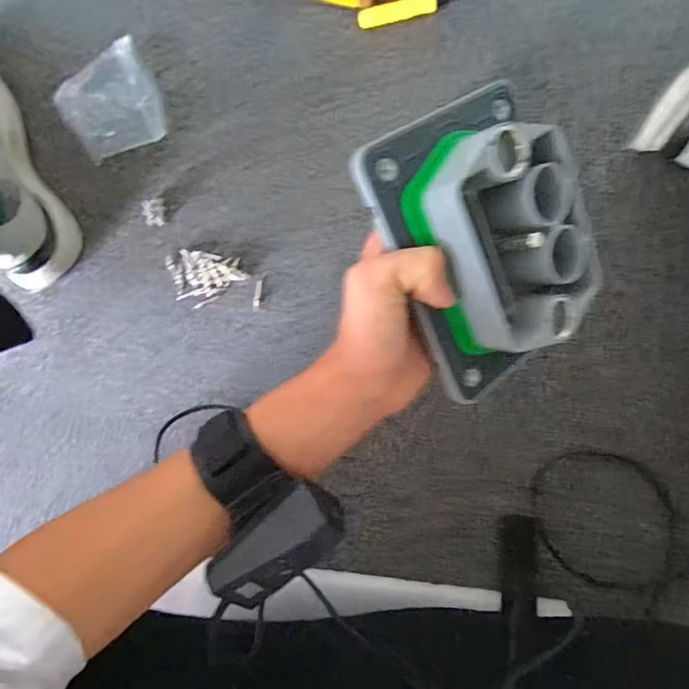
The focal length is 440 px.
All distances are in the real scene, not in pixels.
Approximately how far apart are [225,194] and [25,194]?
191mm

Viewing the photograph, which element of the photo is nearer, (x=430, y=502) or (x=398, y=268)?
(x=398, y=268)

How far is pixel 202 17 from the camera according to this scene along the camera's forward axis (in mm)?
456

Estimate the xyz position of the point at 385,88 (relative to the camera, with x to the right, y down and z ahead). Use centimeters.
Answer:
(4.1, -25.2, 43.2)

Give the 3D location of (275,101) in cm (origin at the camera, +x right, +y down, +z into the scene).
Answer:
(-7.1, -24.8, 44.8)

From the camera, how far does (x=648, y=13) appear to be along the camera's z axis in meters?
0.397

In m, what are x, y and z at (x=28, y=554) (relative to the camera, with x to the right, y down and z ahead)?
(-0.158, 0.105, 0.220)

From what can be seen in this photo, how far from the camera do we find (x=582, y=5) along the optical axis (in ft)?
1.324

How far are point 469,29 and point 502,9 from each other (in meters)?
0.034

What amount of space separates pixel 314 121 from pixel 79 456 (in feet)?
1.438

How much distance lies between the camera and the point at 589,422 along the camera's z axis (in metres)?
0.419

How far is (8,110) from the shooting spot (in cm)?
46.4

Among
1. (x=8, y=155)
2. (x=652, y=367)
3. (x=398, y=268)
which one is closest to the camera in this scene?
(x=398, y=268)

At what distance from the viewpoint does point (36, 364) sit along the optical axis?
0.491m

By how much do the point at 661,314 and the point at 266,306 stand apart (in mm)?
376

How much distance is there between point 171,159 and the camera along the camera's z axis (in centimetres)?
46.1

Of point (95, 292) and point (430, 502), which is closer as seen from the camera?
point (430, 502)

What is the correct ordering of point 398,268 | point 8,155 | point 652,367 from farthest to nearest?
point 8,155
point 652,367
point 398,268

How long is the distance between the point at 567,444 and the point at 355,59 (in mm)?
428

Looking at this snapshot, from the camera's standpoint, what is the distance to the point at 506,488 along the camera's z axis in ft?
1.397

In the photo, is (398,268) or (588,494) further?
(588,494)

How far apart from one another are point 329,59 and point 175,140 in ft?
0.580

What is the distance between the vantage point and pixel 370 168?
0.702 ft
